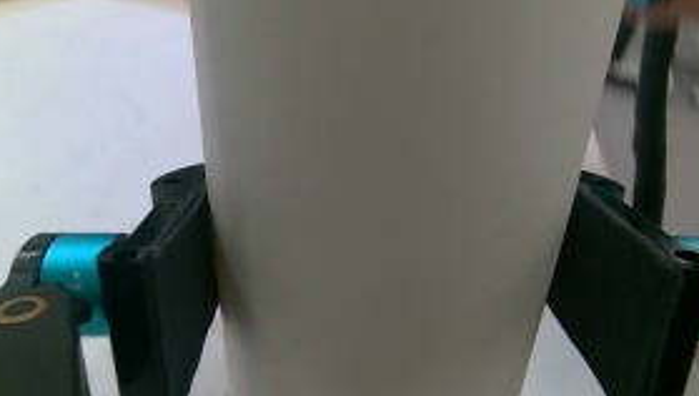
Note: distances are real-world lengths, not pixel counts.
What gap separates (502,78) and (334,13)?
21 mm

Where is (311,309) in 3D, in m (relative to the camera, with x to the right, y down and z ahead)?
(-0.006, 0.016, 0.079)

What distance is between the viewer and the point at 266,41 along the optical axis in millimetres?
65

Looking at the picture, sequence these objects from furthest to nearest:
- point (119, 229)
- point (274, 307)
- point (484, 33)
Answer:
point (119, 229), point (274, 307), point (484, 33)

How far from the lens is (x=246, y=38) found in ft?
0.22

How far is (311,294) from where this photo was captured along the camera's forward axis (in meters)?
0.08

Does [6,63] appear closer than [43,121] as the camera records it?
No

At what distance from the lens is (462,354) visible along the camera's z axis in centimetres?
8.3

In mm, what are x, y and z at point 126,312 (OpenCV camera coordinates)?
(-30, 15, 72)

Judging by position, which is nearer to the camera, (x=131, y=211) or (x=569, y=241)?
(x=569, y=241)

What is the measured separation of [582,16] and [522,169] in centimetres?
2.0

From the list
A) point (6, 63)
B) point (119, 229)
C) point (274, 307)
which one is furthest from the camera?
point (6, 63)

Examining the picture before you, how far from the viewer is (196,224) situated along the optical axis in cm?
8.5

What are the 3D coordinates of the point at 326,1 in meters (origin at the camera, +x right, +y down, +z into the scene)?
(-0.003, -0.022, 0.060)

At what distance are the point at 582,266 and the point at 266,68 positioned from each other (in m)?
0.06

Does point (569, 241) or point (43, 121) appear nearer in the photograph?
point (569, 241)

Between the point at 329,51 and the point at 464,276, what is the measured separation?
0.04m

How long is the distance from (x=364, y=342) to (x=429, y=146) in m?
0.03

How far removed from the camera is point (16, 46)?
401 millimetres

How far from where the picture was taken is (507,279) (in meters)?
0.08

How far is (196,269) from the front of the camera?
0.278 ft

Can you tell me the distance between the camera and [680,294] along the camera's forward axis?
70mm

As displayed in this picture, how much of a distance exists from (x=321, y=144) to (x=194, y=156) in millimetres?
266
